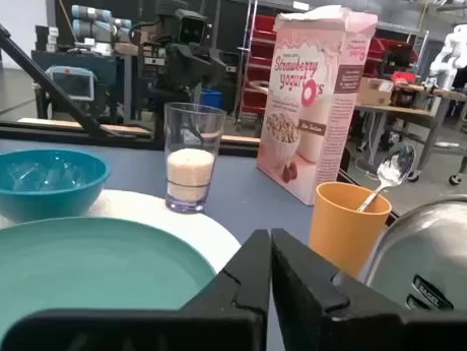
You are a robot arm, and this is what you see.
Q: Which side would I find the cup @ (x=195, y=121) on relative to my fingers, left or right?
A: left
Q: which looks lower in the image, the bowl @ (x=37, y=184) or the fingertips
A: the fingertips
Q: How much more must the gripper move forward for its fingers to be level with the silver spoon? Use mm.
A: 246 millimeters
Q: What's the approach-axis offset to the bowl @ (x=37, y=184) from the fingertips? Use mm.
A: 311 millimeters
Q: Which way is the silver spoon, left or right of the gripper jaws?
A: right
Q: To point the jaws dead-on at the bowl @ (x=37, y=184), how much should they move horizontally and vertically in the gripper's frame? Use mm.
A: 276 millimeters left / 97 millimeters down
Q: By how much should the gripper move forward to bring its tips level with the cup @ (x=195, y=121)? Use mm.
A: 323 millimeters
